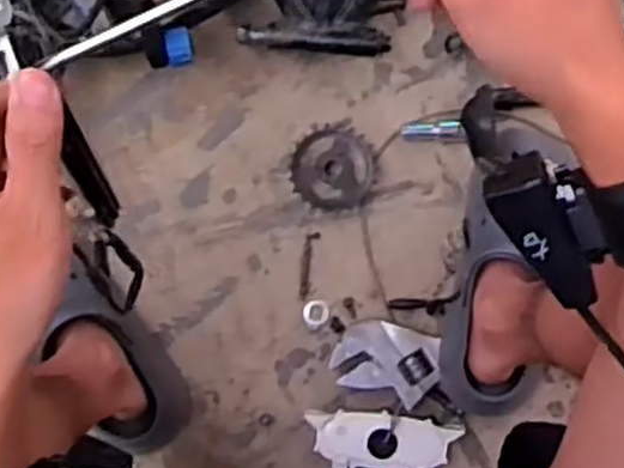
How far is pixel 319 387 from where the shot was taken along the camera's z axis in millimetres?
860

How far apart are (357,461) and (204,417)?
0.153m

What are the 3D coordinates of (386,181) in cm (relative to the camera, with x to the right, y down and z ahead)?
(7.3, -5.1, 87.2)

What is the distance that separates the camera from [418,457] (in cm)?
85.0

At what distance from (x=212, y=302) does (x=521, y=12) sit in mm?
594

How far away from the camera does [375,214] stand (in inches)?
34.30

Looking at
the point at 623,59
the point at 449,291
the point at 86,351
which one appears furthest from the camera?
the point at 449,291

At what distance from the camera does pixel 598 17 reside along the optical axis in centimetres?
33.0

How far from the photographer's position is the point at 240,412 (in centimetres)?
86.4

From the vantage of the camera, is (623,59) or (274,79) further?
(274,79)

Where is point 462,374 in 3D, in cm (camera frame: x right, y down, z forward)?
(14.0, 13.0, 82.0)

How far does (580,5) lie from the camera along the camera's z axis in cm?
32.8

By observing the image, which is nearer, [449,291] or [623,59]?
[623,59]

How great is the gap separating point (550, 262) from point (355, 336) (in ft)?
1.504

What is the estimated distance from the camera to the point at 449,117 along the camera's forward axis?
34.20 inches

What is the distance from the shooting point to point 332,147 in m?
0.866

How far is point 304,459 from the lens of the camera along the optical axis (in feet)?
2.792

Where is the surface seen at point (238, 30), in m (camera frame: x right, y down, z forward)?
(-0.069, -0.194, 0.864)

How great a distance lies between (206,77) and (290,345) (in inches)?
10.81

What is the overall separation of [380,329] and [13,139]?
516 millimetres

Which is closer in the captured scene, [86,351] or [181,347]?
[86,351]

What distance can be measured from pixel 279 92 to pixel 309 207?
0.385ft

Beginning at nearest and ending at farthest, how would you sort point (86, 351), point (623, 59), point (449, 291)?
point (623, 59) → point (86, 351) → point (449, 291)
